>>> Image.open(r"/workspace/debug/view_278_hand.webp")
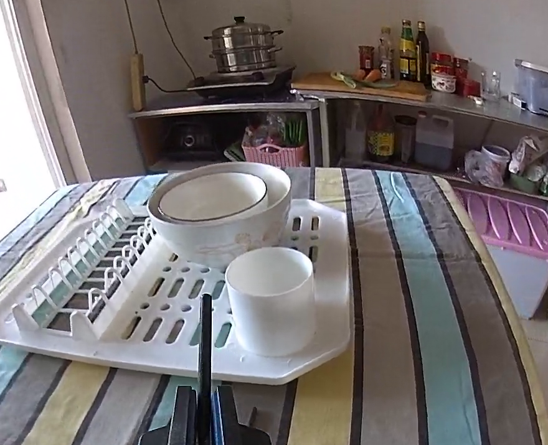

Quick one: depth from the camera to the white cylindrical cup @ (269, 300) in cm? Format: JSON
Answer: {"value_cm": 26.2}
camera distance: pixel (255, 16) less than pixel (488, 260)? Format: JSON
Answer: {"value": false}
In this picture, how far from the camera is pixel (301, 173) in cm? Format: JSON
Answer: {"value_cm": 63.7}
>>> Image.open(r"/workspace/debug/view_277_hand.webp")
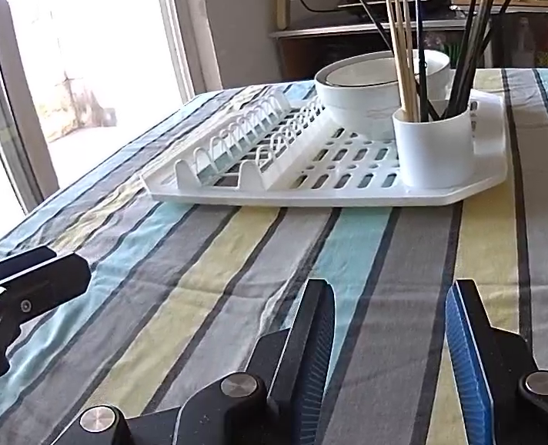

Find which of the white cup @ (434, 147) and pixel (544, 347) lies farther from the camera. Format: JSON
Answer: {"value": "white cup @ (434, 147)"}
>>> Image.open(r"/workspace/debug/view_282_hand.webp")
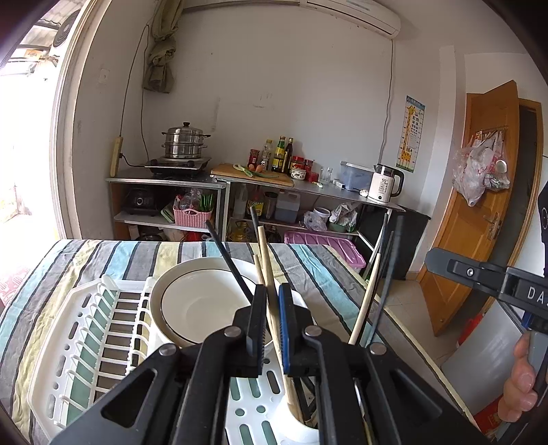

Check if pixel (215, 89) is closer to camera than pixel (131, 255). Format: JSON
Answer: {"value": false}
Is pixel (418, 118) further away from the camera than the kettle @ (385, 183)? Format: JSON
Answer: {"value": true}
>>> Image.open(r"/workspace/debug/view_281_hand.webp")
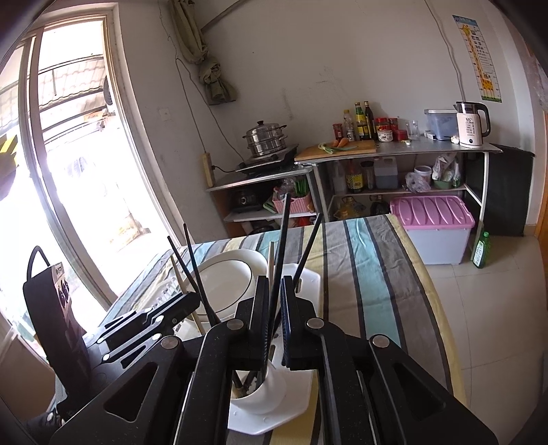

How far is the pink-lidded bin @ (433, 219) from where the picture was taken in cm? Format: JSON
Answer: {"value_cm": 92.6}
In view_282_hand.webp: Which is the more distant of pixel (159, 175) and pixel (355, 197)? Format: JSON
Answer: {"value": "pixel (355, 197)"}
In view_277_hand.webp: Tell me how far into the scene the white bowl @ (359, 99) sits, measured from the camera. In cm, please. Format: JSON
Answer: {"value_cm": 46.2}
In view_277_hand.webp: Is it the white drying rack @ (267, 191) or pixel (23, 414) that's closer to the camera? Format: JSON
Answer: {"value": "pixel (23, 414)"}
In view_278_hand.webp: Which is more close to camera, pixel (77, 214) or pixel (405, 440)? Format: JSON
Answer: {"value": "pixel (405, 440)"}
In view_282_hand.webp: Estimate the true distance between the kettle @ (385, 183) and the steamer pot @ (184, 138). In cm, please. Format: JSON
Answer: {"value_cm": 120.7}
